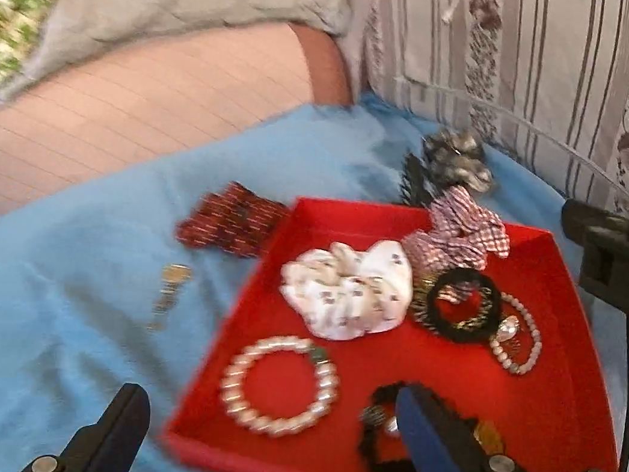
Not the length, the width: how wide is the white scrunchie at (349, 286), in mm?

85 mm

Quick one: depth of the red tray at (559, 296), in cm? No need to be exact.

22 cm

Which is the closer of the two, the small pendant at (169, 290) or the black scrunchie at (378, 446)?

The black scrunchie

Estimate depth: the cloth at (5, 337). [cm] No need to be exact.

26 cm

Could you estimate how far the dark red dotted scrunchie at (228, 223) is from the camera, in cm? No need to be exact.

32 cm

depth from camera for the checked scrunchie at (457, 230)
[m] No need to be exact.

0.26 m

